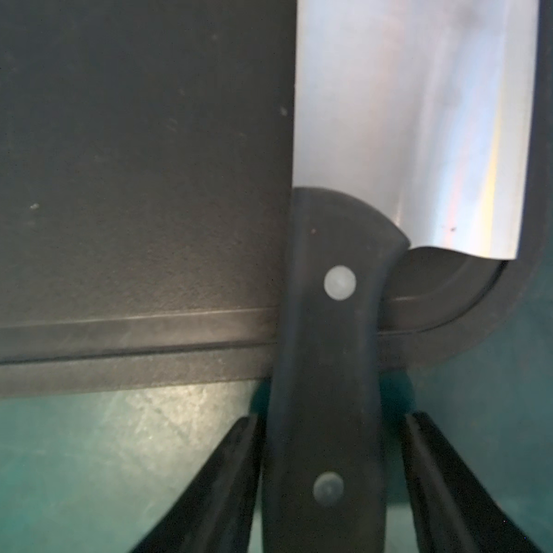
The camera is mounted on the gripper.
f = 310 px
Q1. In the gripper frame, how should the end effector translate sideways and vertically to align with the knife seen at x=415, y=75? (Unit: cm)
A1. right by 2.4cm, then up by 9.4cm

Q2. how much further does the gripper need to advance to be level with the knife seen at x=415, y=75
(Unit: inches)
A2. 1.4in

